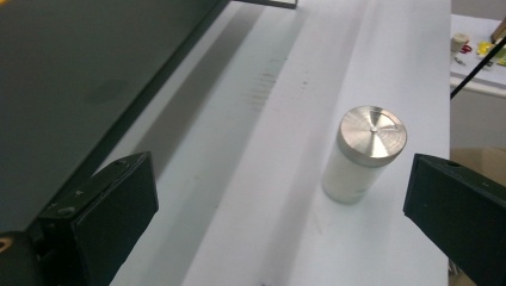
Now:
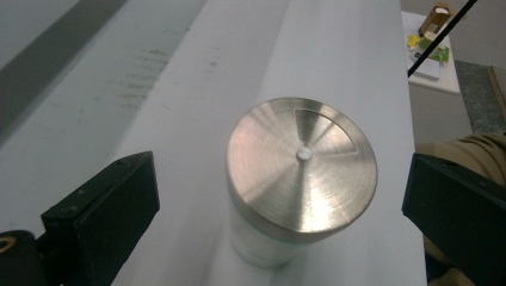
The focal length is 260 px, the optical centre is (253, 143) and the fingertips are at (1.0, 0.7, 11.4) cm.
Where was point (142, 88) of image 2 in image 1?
[261, 98]
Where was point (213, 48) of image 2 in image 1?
[303, 71]
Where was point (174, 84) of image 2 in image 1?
[281, 95]
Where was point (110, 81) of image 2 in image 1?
[241, 94]
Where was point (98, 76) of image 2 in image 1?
[232, 90]
